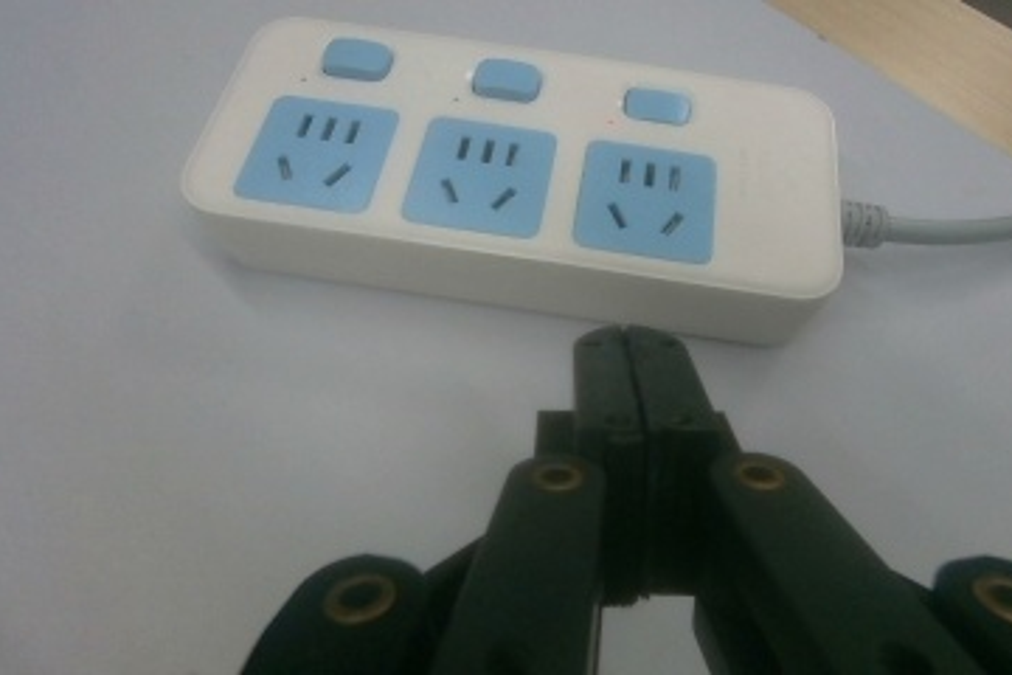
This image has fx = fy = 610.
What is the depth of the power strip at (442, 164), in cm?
15.8
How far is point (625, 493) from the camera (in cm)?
8.0
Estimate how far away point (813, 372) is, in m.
0.17
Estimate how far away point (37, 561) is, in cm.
14.2
